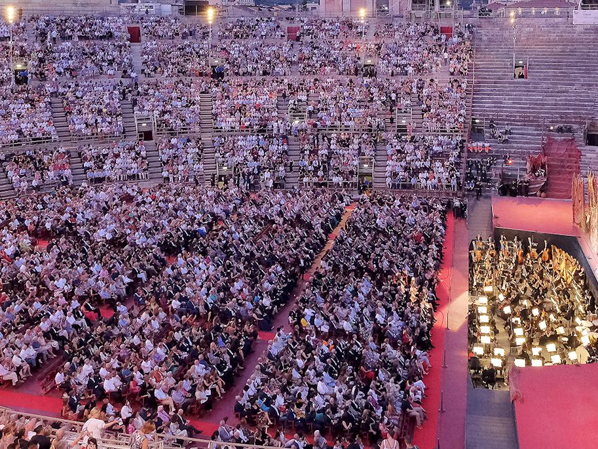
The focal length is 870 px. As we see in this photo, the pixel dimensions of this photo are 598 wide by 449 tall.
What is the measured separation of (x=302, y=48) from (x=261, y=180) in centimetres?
1458

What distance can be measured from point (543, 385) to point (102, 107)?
31.4 metres

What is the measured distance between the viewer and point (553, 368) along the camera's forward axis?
16.2 metres

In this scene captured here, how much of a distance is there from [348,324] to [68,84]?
100ft

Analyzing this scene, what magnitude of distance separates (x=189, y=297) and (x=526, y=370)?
26.1 ft

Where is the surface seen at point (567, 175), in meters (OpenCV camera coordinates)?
(11.36, -2.08, 35.99)

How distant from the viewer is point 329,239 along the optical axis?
93.2ft

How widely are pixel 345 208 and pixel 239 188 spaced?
4.73m

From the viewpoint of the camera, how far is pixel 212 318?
772 inches

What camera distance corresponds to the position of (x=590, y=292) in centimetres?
2282

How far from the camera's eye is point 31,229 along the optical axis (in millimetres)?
27839

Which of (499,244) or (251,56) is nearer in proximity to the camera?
(499,244)

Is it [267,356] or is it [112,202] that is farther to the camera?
[112,202]

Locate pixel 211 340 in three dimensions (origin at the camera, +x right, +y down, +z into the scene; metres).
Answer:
(-1.73, 2.32, 17.49)

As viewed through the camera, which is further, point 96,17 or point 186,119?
point 96,17

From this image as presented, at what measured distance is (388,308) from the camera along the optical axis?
62.0 ft

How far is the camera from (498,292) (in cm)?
2229

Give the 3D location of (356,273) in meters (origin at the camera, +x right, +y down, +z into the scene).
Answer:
(1.49, 1.26, 22.17)

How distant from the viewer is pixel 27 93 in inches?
1672

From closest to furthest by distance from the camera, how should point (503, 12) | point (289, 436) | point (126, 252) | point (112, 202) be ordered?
point (289, 436) < point (126, 252) < point (112, 202) < point (503, 12)

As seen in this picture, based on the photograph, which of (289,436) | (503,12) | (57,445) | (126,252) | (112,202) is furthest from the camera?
(503,12)

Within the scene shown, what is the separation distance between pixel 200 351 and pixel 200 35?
37647mm

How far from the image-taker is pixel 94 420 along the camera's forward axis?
40.8 ft
